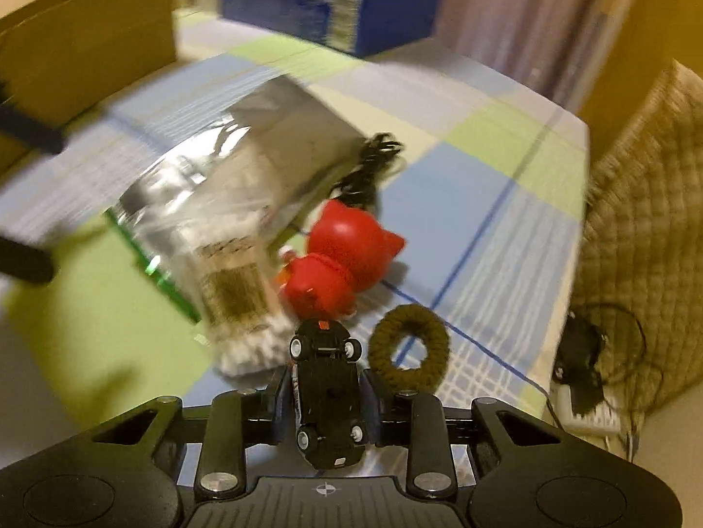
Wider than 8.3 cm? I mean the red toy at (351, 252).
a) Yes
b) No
b)
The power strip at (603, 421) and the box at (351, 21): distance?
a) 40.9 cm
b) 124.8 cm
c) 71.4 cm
c)
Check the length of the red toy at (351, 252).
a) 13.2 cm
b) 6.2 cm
b)
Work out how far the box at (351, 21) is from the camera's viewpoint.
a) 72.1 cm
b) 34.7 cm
b)
